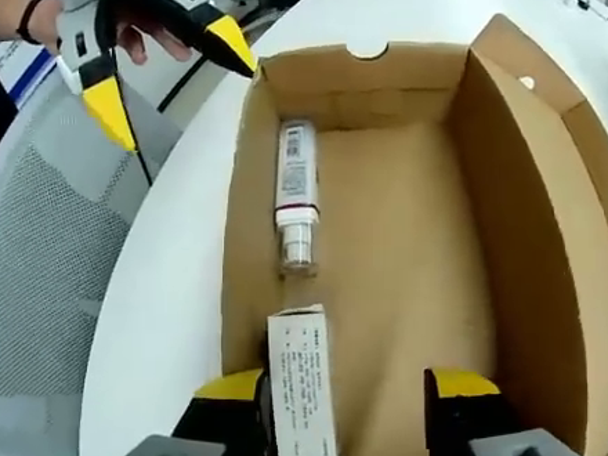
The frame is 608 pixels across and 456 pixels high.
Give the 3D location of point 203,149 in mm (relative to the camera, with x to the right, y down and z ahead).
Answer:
(-101, -78, 273)

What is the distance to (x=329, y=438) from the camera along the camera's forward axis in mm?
98

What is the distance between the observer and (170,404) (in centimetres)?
18.2

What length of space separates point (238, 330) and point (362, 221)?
124 mm

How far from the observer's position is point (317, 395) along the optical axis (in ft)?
0.345

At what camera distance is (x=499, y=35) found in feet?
0.458

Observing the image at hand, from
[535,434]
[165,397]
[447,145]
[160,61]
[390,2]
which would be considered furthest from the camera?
[160,61]

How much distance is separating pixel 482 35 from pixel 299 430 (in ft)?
0.852

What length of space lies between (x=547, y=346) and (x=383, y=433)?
114mm

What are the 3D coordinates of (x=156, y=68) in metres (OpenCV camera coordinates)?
(-0.882, -0.922, 1.352)

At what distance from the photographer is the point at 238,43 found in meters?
0.157

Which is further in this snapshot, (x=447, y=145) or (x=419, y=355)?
(x=447, y=145)

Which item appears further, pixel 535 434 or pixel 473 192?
pixel 473 192

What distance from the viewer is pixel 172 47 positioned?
17.9 centimetres

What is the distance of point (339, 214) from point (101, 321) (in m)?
0.245

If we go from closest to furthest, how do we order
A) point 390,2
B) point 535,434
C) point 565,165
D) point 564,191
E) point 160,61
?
point 535,434 → point 564,191 → point 565,165 → point 390,2 → point 160,61

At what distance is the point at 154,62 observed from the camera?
4.317 ft

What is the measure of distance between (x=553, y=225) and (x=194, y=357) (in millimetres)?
244

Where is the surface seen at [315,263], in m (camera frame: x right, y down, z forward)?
(0.008, 0.023, 0.190)

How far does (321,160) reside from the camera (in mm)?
236

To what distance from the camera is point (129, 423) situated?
179 millimetres

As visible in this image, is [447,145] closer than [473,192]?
No

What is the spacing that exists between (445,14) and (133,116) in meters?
0.457
